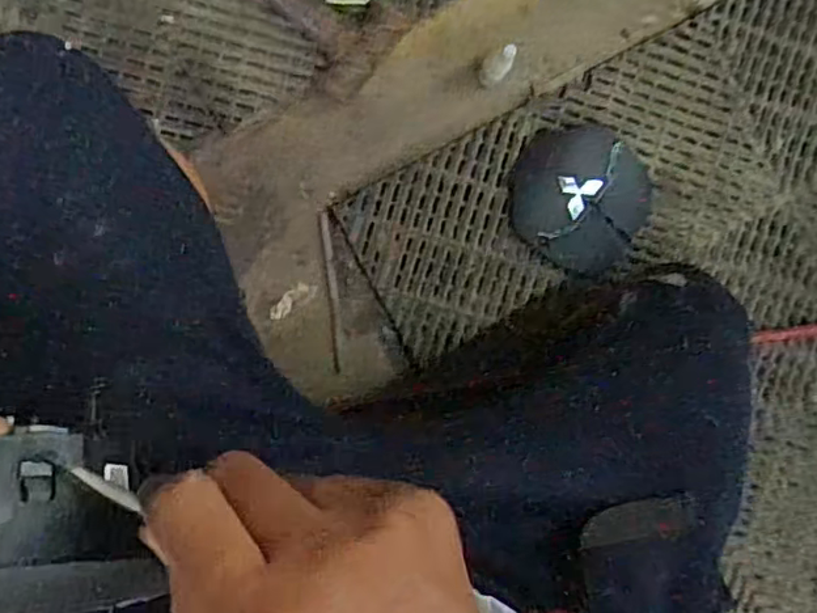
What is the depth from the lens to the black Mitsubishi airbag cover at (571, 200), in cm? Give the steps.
Edges: (579, 124), (579, 275)
Real span parallel to the image plane ≈ 14.5 cm
Span in the image = 275 - 124 = 151 px
Focal length ≈ 760 px
Distance from the camera = focal length · real span / span in the image = 760 · 14.5 / 151 = 73.0 cm
